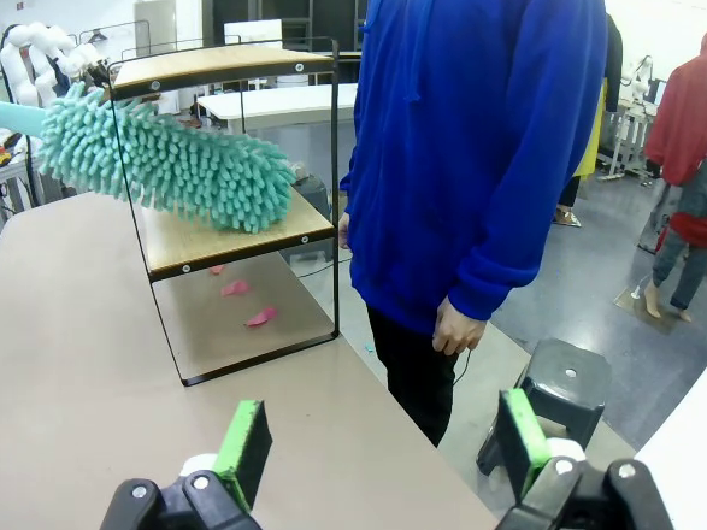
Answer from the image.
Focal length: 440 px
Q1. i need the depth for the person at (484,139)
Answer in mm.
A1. Approximately 524 millimeters.

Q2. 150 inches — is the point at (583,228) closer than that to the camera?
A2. Yes

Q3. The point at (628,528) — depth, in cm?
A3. Close to 7.6 centimeters.

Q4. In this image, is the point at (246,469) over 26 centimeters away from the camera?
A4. No

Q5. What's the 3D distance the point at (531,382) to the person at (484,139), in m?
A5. roughly 0.786 meters

